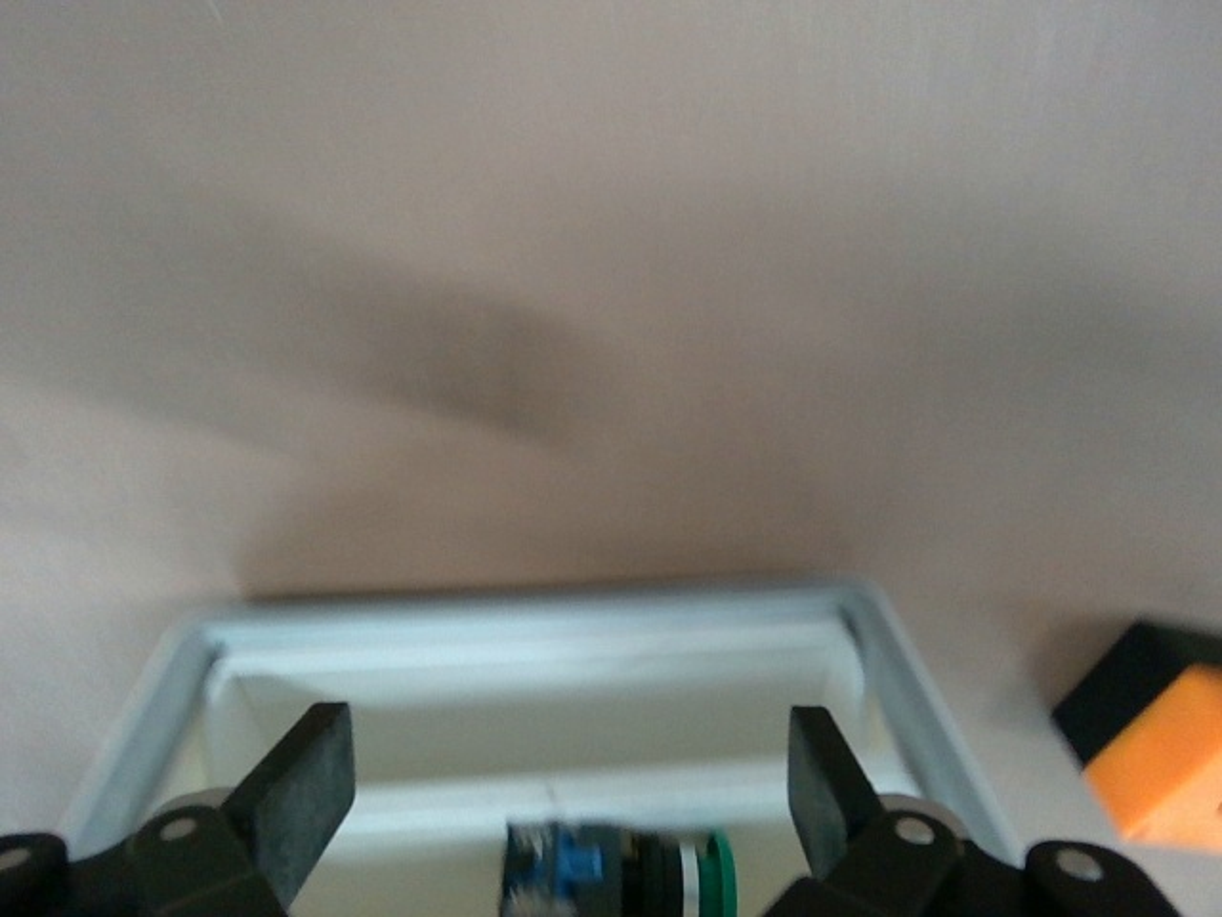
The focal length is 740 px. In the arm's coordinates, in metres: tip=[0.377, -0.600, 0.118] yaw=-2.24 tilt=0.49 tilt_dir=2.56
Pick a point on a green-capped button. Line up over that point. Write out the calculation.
Green-capped button: pixel (631, 870)
Going straight down, the gripper lands at: (569, 449)
Gap right in the image ~ 0.015 m
Gap up in the image ~ -0.107 m
Image right, in the arm's axes = (cos(yaw), sin(yaw)) = (cos(-2.24), sin(-2.24)) = (-0.620, -0.784)
Image up, in the arm's axes = (-sin(yaw), cos(yaw)) = (0.784, -0.620)
Move = gap right * image right + gap up * image up = 0.015 * (-0.620, -0.784) + (-0.107) * (0.784, -0.620) = (-0.093, 0.055) m
Target = tip + move = (0.377, -0.600) + (-0.093, 0.055) = (0.284, -0.545) m
Length of the move = sqrt((-0.093)**2 + 0.055**2) = 0.108 m
Lined up before the move (within 0.02 m)? 0.108 >= 0.02, so no
